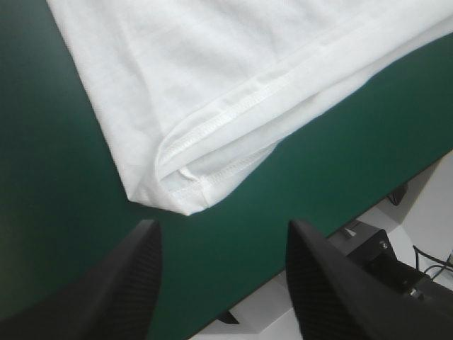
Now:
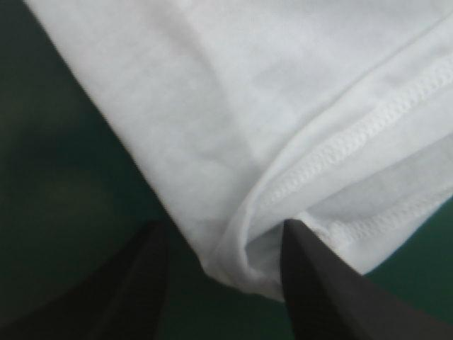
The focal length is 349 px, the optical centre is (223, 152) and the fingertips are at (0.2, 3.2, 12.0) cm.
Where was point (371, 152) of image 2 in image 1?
[219, 134]
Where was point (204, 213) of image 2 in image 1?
[133, 160]
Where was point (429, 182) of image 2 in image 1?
[245, 151]
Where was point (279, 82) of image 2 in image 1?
[176, 95]
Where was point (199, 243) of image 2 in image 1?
[128, 179]
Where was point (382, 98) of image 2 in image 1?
[223, 109]
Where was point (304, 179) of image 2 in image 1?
[186, 145]
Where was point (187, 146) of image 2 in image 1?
[128, 121]
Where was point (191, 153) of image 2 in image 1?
[130, 124]
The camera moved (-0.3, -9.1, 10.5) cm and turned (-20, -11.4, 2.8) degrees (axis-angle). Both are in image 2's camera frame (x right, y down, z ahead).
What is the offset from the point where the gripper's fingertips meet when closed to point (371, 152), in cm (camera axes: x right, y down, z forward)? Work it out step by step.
Match in image 1: (219, 134)
Lens distortion: small
With the camera's turn undone = (219, 134) rotated by (20, 11.4, -2.8) degrees = (288, 1)
Disparity in y = 1 - 152 = -151 px
Pixels from centre = 1 - 152 = -151 px
Depth = (focal length * move down - pixels from centre * move ahead) / disparity = (349 * (-9.1) - (-151) * 10.5) / (-151) = (-3175.9 - (-1585.5)) / (-151) = -1590.4 / (-151) = 10.5 cm
Right of the camera = (x - centre x) * depth / focal length = (371 - 223) * 10.5 / 349 = 4.5 cm
Down from the camera = (y - centre y) * depth / focal length = (152 - 152) * 10.5 / 349 = 0.0 cm
Offset = (right, down, depth) - fingertips = (4.5, 0.0, 10.5) - (0.2, 3.2, 12.0) = (4.3, -3.2, -1.5) cm
If I closed now, would that point be between the fingertips? no
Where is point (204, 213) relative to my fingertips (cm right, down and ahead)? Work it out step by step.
Match in image 1: (133, 160)
Lens distortion: small
With the camera's turn undone = (133, 160) rotated by (20, 11.4, -2.8) degrees = (200, 38)
Disparity in y = 38 - 213 = -175 px
Pixels from centre = 38 - 152 = -114 px
Depth = (focal length * move down - pixels from centre * move ahead) / disparity = (349 * (-9.1) - (-114) * 10.5) / (-175) = (-3175.9 - (-1197)) / (-175) = -1978.9 / (-175) = 11.3 cm
Right of the camera = (x - centre x) * depth / focal length = (204 - 223) * 11.3 / 349 = -0.6 cm
Down from the camera = (y - centre y) * depth / focal length = (213 - 152) * 11.3 / 349 = 2.0 cm
Offset = (right, down, depth) - fingertips = (-0.6, 2.0, 11.3) - (0.2, 3.2, 12.0) = (-0.8, -1.2, -0.7) cm
If I closed now, would that point be between the fingertips? maybe
